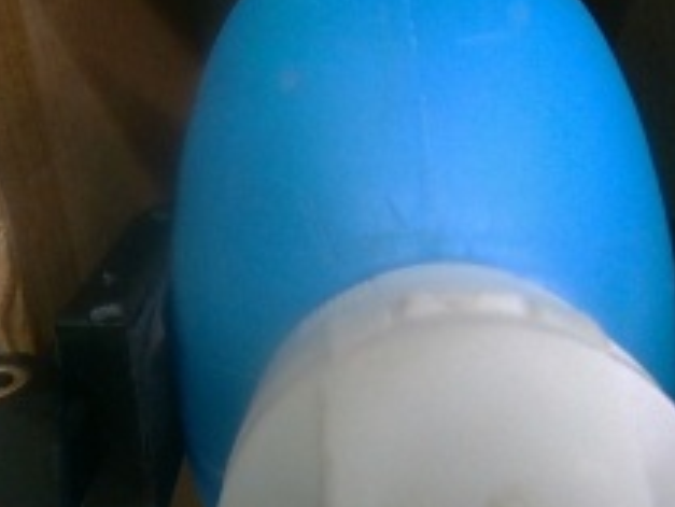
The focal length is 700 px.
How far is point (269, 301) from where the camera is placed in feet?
0.24

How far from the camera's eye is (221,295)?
7.6 cm

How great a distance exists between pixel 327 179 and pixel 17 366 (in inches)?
1.40

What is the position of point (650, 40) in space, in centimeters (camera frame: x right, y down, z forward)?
(5.0, -3.4, 11.0)

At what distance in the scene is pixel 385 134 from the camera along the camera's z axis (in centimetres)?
7.2

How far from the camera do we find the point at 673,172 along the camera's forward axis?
0.10 m

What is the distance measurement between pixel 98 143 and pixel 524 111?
0.06 metres

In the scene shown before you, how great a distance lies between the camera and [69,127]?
99 millimetres

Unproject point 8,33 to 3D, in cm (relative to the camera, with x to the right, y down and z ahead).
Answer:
(-4.0, -2.7, 8.3)

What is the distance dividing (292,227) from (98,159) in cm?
3.4

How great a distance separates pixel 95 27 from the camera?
11.8cm

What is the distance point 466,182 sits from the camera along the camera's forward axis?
0.07 m

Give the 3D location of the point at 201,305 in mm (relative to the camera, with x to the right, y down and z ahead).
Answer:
(-15, 6, 78)

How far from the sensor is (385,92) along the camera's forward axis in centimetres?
7.3

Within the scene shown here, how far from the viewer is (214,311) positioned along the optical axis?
77 mm
